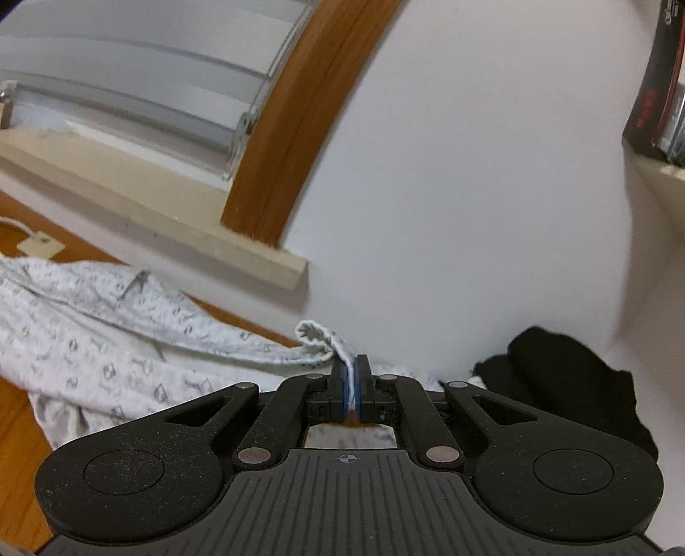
Question: Under 70 centimetres from the camera, pixel x=452, y=344?
Answer: yes

Question: Under 82 centimetres from the camera, pixel x=613, y=322?
Answer: yes

Question: Under 70 centimetres from the camera, pixel x=186, y=247?
Answer: yes

Question: Under 7 centimetres from the camera, pixel x=319, y=412?
Answer: no

Question: Under 27 centimetres from the camera, pixel x=153, y=268?
Answer: no

Question: Under 17 centimetres from the camera, pixel x=486, y=220?
Answer: no

